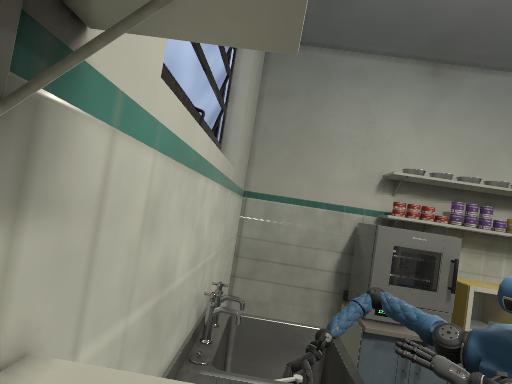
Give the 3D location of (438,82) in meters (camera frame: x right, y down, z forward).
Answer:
(1.390, -0.834, 2.547)

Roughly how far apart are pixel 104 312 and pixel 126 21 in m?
0.406

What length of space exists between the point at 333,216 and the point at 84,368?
91.51 inches

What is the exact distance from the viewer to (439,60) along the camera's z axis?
252.2 centimetres

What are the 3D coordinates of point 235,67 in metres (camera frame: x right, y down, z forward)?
(-0.110, -0.668, 1.794)

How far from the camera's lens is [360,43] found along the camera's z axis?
2455mm

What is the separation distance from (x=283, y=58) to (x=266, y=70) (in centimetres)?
16.2

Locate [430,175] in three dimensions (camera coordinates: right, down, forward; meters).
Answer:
(1.249, -0.118, 2.393)

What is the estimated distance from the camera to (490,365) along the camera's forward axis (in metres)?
1.012

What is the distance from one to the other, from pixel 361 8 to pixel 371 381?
2.217 metres

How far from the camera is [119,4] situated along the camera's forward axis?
291mm

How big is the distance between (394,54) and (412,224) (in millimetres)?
1291

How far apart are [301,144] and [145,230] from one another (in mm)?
2083

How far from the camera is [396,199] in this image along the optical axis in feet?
8.233

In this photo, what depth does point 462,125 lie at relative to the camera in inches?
99.27

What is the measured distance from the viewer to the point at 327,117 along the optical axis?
2.565m

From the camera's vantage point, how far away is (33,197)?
0.303 meters

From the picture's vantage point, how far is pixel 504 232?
228.9cm

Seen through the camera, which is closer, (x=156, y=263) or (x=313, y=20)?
(x=156, y=263)

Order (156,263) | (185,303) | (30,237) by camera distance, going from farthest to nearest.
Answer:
1. (185,303)
2. (156,263)
3. (30,237)

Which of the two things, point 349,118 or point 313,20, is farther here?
point 349,118

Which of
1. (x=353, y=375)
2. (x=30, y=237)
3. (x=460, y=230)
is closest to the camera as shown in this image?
(x=30, y=237)

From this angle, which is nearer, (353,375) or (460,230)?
(353,375)
